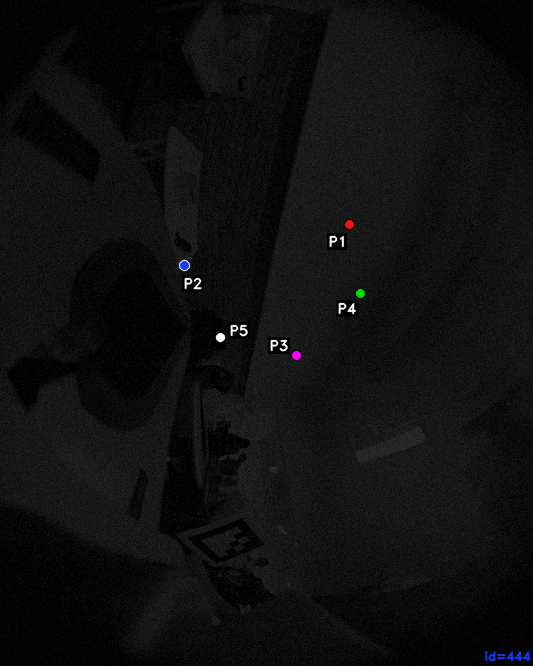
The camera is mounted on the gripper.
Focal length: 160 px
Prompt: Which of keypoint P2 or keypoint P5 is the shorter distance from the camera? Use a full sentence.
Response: Between keypoint P5 and keypoint P2, the nearer to the camera turns out to be keypoint P2.

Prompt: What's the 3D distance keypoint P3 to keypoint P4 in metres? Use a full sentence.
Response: The 3D distance between keypoint P3 and keypoint P4 comes to 1.20 m.

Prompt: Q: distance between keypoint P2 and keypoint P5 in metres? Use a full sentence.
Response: The direct distance between keypoint P2 and keypoint P5 works out to 0.82 m.

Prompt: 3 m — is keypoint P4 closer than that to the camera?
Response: Yes.

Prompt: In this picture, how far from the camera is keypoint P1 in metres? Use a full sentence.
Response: Keypoint P1 has a depth from the camera of 1.09 m.

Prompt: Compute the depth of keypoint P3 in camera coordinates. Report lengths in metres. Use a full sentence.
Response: The range from the camera to keypoint P3 is 2.26 m.

